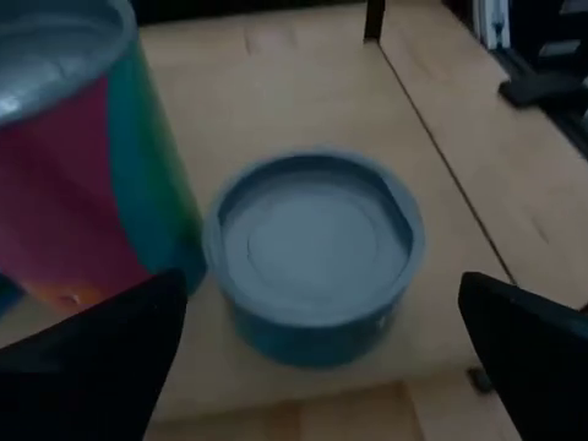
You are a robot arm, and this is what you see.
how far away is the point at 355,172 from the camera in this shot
Approximately 13.5 cm

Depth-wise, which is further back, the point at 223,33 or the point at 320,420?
The point at 223,33

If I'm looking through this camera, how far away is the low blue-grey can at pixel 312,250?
Approximately 12.1 cm

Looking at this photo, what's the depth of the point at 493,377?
Approximately 9.4 cm

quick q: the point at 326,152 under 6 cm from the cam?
No

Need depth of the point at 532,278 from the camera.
Approximately 18.8 cm

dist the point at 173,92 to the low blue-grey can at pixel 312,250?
Approximately 14.8 cm

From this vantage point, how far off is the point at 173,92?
Approximately 22.2 cm

